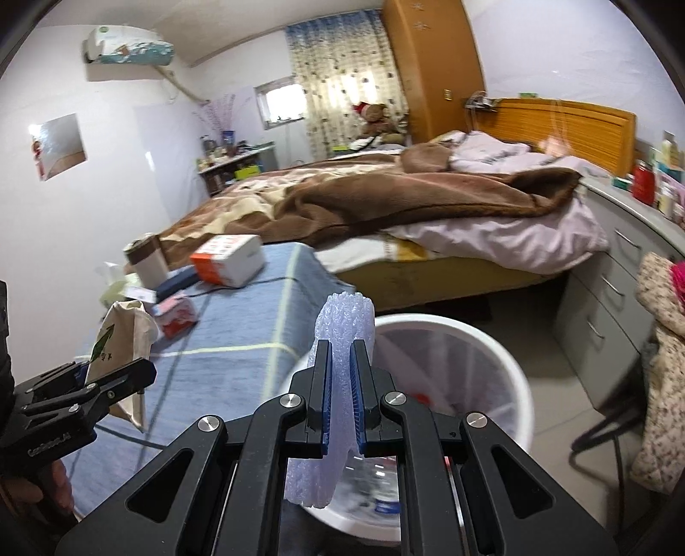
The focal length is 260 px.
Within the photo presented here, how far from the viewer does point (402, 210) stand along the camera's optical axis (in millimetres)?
652

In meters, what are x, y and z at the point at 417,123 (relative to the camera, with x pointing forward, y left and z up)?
(1.923, -0.718, 1.408)

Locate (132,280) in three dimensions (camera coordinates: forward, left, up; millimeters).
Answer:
(521, 509, 10)

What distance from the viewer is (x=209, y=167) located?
2.278 m

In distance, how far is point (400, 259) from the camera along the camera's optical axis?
0.654m

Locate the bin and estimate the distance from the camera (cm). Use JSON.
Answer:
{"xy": [492, 355], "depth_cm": 22.8}

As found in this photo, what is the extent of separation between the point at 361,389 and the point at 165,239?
43.53 inches

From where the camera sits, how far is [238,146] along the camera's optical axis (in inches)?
87.64

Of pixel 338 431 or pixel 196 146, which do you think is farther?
pixel 196 146

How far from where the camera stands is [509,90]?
3.545 ft

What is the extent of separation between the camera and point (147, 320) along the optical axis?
153 mm

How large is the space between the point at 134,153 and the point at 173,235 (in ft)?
4.126

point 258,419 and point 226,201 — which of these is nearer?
point 258,419

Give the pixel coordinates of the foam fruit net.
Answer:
(343, 342)

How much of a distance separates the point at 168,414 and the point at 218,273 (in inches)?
10.81

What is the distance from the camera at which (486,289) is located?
0.655 m

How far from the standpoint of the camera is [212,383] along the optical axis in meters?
0.281

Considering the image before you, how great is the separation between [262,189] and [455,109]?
153.5cm

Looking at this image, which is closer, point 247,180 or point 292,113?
point 247,180
